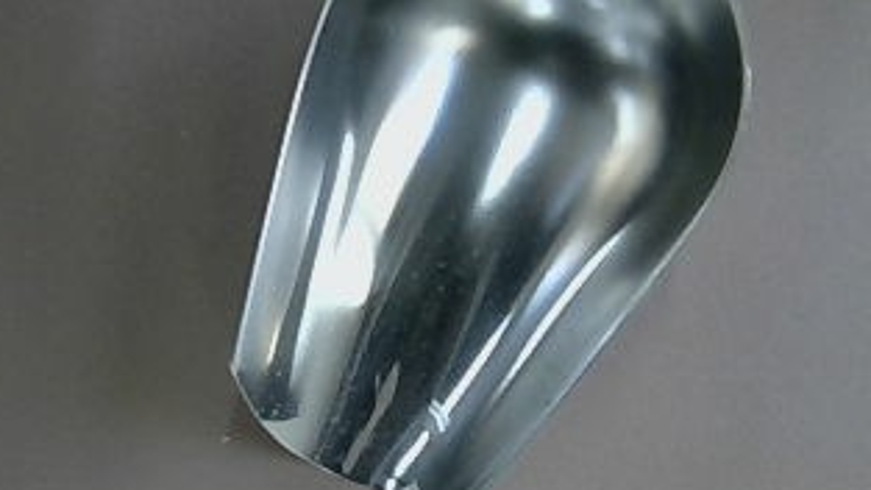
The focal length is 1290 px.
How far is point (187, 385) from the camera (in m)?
0.325
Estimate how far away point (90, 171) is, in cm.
32.3
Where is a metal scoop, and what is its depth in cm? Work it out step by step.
Position in the image: (496, 168)
Edge pixels: (304, 66), (720, 180)
Size in pixels = sqrt((720 - 304)^2 + (180 - 66)^2) = 431 px
True size ≈ 9.7 cm
Depth = focal length * true size / size in pixels = 1290 * 9.7 / 431 = 29.0 cm
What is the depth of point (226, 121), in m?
0.324
